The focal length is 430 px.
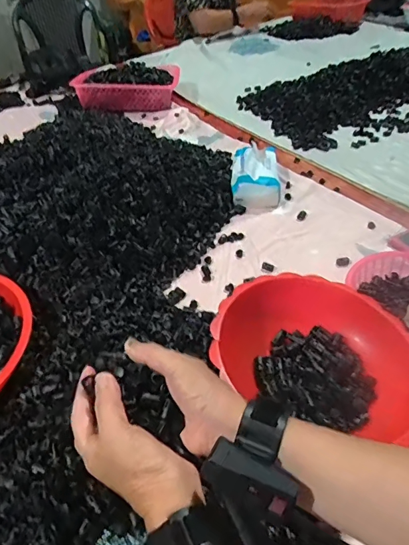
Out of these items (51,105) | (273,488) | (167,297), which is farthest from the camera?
(51,105)

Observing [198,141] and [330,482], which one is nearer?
[330,482]

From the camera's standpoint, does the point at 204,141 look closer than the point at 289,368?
No

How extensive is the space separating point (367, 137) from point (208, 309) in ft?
2.34

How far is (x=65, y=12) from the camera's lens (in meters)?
2.42

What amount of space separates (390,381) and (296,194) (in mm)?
451

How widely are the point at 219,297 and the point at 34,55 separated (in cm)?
141.1

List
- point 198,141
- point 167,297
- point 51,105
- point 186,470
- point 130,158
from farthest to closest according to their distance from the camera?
point 51,105
point 198,141
point 130,158
point 167,297
point 186,470

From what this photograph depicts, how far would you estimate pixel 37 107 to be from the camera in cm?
135.5

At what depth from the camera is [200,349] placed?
0.55 meters

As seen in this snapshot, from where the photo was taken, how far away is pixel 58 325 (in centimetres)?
56.6

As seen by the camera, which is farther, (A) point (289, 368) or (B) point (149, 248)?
(B) point (149, 248)

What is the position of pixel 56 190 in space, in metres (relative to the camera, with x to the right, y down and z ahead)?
(-0.252, -0.140, 0.724)

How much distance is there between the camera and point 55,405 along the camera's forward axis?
0.47 meters

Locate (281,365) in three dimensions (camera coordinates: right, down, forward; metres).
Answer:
(0.095, 0.115, 0.526)

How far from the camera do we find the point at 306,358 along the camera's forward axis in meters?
0.54

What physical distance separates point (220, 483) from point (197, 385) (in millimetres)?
82

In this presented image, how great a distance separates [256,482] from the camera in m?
0.30

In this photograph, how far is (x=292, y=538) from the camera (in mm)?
402

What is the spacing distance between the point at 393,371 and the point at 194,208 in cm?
42.6

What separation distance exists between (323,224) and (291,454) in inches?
20.59

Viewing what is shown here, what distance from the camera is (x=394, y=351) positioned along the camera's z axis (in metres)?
0.53

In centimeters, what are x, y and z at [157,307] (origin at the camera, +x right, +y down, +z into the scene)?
(-6.8, 5.1, 61.8)
